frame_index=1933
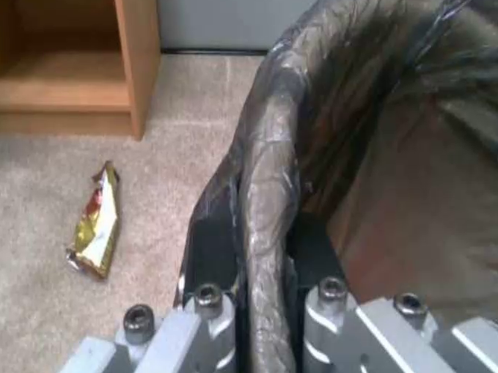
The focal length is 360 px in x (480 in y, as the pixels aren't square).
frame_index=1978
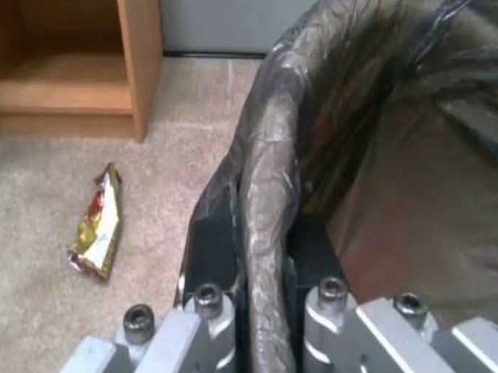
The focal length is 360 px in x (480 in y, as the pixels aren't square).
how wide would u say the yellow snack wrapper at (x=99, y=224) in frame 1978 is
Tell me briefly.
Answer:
About 0.070 m across.
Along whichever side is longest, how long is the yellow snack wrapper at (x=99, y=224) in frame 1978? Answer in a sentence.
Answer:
I'd say 0.188 m.
